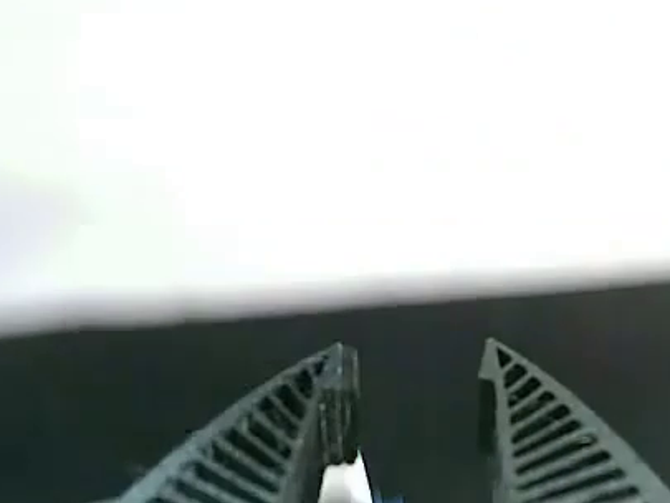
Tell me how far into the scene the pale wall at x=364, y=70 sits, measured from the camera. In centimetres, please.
~31.1 centimetres
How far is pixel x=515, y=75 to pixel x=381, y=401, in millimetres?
~162 millimetres
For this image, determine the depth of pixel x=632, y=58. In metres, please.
~0.341 metres
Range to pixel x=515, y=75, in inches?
~13.0 inches
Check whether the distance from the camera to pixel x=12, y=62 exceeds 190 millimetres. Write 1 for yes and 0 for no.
1
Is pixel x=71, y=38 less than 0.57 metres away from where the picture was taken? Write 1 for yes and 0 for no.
1
